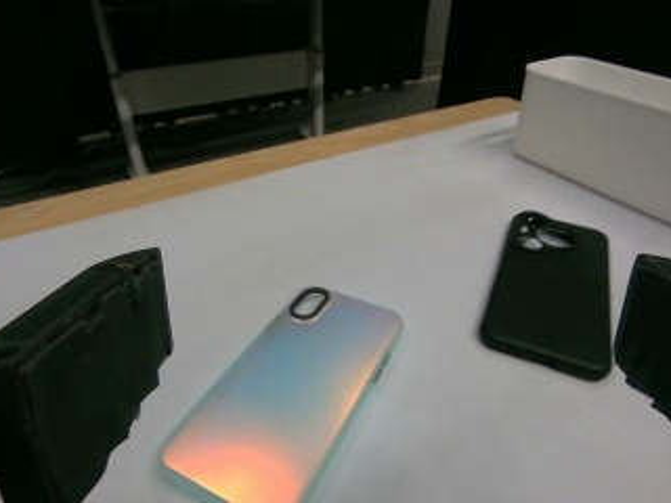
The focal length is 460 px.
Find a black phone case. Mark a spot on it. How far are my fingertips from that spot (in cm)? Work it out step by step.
Where the fingertips would meet: pixel (391, 278), depth: about 11.2 cm
Black phone case: pixel (546, 292), depth: about 30.9 cm
Forward = object depth - fingertip depth = 30.9 - 11.2 = 19.7 cm
Right of the fingertips: about 12.4 cm
Down from the fingertips: about 2.1 cm
Distance = sqrt(forward^2 + right^2 + down^2) = sqrt(19.7^2 + 12.4^2 + 2.1^2) = 23.4 cm
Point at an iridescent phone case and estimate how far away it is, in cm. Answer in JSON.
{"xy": [284, 403], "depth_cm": 23.6}
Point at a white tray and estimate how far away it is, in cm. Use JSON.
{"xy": [661, 158], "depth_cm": 38.0}
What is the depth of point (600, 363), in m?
0.262
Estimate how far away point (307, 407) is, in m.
0.235
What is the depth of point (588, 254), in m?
0.344
